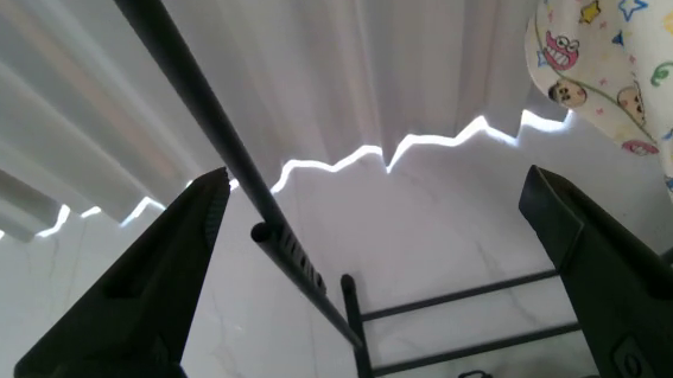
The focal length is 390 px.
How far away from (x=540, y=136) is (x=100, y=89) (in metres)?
1.307

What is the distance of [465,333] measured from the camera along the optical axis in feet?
3.294

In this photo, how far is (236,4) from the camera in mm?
816

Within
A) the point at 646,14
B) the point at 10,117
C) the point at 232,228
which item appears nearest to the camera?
the point at 646,14

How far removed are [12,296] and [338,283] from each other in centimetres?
108.0

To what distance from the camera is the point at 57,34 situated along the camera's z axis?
81.6cm

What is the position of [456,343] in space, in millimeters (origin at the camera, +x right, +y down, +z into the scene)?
(317, 407, 996)

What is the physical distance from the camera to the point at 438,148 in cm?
129.5

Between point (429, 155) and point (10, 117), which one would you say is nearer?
point (10, 117)

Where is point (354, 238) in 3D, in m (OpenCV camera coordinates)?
(0.057, 0.155, 1.188)

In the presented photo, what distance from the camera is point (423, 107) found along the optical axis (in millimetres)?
1201

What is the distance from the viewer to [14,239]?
4.488ft

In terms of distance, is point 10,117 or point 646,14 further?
point 10,117

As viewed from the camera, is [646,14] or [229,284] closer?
[646,14]

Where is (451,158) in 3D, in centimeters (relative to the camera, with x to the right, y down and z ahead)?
(38.5, -10.2, 126.9)

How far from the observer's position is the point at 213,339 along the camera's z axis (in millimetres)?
1099

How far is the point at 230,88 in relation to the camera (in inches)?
39.73

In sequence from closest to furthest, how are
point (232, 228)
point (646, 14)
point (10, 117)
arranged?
point (646, 14) < point (10, 117) < point (232, 228)

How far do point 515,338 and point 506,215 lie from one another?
1.181 feet

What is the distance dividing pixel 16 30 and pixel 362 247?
971 millimetres

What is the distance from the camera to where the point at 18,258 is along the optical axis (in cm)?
132.8

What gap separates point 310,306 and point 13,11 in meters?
0.952

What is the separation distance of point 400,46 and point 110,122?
80.3cm
